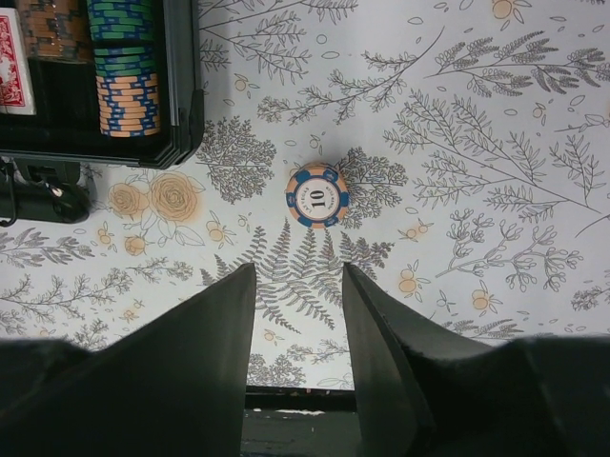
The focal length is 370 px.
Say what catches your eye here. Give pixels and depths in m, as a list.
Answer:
- case handle (43,202): 0.282 m

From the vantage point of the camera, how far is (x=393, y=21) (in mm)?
233

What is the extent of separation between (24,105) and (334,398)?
334 millimetres

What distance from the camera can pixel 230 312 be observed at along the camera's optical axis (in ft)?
0.314

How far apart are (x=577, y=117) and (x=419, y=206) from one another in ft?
0.368

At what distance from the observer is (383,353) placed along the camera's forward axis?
0.074 meters

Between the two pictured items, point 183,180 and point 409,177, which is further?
point 183,180

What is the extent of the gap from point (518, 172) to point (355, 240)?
12.1 centimetres

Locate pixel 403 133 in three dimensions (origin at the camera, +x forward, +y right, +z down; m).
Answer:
(0.254, 0.068, -0.066)

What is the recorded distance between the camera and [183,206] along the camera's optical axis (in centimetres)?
29.2

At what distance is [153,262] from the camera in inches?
12.30

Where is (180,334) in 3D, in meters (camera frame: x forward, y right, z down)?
(0.078, -0.026, 0.022)

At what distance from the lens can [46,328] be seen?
351 mm

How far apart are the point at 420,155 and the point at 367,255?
3.29 inches

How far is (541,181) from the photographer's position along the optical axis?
0.832ft

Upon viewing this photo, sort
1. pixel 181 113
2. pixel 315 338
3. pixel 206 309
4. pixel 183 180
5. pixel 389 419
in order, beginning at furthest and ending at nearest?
1. pixel 315 338
2. pixel 183 180
3. pixel 181 113
4. pixel 206 309
5. pixel 389 419

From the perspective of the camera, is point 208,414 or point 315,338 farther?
point 315,338

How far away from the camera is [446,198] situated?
265 mm
